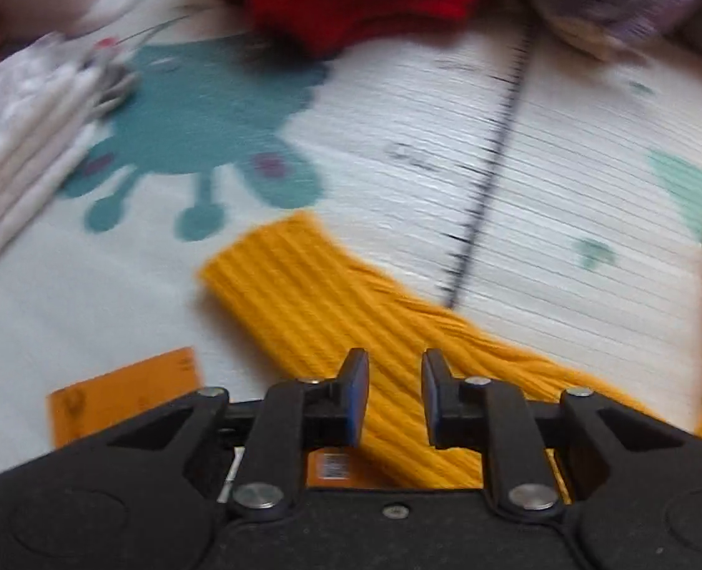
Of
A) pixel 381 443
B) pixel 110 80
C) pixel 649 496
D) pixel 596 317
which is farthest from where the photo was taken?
pixel 110 80

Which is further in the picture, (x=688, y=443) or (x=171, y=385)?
(x=171, y=385)

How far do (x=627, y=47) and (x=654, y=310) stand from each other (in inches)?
10.24

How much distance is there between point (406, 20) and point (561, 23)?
5.19 inches

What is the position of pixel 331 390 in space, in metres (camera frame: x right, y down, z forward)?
(-0.005, 0.025, 0.108)

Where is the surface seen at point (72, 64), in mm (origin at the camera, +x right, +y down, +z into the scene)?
(-200, -148, 255)

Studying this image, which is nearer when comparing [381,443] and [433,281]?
[381,443]

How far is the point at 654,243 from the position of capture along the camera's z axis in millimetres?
238

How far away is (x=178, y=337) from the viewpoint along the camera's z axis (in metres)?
0.221

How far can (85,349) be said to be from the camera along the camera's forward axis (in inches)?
8.55

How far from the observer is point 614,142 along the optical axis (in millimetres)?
279

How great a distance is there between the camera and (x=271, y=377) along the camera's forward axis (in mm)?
209

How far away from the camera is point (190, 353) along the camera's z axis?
215mm

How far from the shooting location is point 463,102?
0.296 meters

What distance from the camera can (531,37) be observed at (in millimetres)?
339

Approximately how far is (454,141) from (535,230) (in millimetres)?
79

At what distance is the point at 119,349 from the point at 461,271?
0.181m

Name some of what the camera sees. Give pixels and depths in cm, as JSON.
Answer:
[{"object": "orange tag", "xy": [126, 399], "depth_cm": 20.3}]
